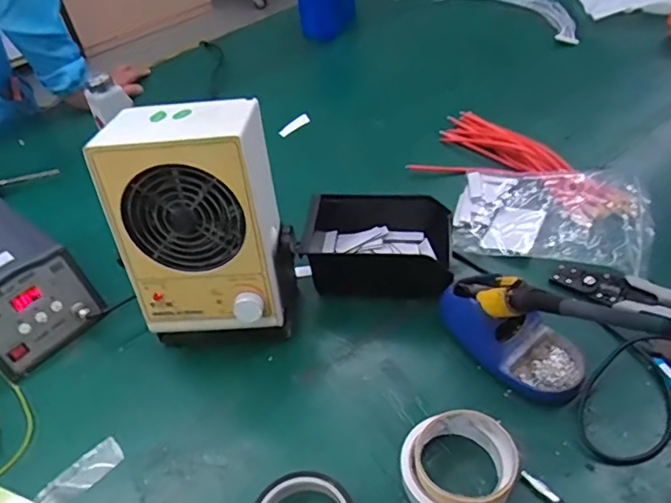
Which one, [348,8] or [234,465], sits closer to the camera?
[234,465]

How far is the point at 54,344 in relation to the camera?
634 millimetres

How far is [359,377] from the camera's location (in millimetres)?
572

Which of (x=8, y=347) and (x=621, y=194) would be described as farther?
(x=621, y=194)

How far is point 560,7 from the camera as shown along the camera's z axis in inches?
41.44

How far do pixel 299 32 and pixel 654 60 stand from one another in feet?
2.069

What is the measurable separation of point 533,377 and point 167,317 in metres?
0.370

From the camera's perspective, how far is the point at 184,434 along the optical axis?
0.546m

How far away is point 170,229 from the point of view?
51.9cm

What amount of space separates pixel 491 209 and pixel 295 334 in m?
0.295

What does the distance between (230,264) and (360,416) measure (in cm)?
19.4

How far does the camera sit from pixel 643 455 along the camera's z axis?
48.8cm

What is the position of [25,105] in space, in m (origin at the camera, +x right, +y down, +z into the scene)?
(-0.586, -0.276, 1.055)

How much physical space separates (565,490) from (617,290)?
0.788 ft

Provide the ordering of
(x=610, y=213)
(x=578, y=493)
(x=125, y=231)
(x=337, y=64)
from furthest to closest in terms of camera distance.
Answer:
(x=337, y=64)
(x=610, y=213)
(x=125, y=231)
(x=578, y=493)

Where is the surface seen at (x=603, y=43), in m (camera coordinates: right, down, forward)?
(0.477, -0.371, 0.995)

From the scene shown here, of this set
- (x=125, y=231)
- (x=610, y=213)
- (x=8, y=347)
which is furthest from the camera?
(x=610, y=213)

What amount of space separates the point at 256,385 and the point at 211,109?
0.919 ft

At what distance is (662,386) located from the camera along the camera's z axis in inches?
21.03

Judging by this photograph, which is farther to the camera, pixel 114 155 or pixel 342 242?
pixel 342 242

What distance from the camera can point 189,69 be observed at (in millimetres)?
1082

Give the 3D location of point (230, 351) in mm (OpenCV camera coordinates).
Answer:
(-115, 110, 613)

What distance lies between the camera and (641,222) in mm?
641
